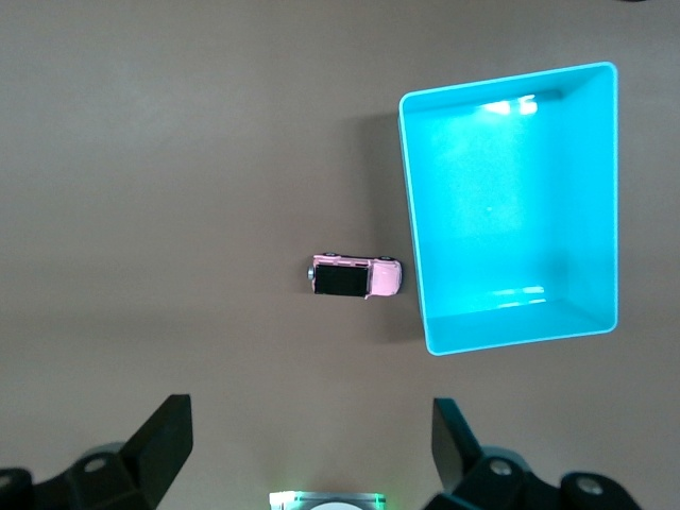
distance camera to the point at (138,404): 26 in.
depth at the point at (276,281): 24 in.
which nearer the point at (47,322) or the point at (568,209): The point at (568,209).
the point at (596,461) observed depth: 26 in.
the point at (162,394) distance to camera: 26 in.
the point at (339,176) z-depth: 23 in.
